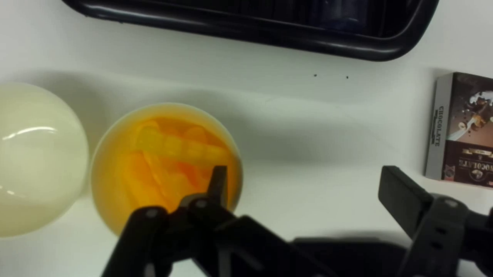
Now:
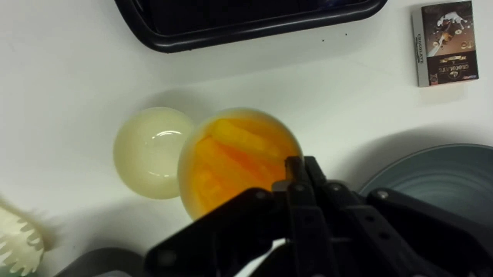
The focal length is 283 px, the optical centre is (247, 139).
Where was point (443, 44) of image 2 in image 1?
[472, 130]
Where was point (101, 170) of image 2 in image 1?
out of view
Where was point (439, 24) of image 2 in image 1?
[472, 101]
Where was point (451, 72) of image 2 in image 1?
[474, 170]
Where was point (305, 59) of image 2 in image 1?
[285, 93]
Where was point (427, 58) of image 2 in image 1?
[446, 141]
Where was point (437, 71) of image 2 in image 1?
[456, 163]
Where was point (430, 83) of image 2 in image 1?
[442, 176]
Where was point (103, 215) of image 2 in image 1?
out of view
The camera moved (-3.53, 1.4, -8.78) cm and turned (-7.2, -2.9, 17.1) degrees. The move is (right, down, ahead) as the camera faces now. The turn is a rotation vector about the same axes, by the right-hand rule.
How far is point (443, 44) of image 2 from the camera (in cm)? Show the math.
Same point in image 1: (472, 130)
Lens distortion: small
With the camera's turn undone = (472, 130) rotated by (7.2, 2.9, -17.1) degrees = (484, 20)
Parallax in x = 484 - 443 = 41 px
Pixels from centre = 484 - 247 = 237 px
Depth = (focal length * move right - pixels from centre * move ahead) / parallax = (283 * (-3.53) - 237 * (-8.78)) / 41 = (-998.99 - (-2080.86)) / 41 = 1081.87 / 41 = 26.4 cm
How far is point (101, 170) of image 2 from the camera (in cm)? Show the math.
Same point in image 1: out of view, so can't triangulate
Estimated depth: about 28.8 cm
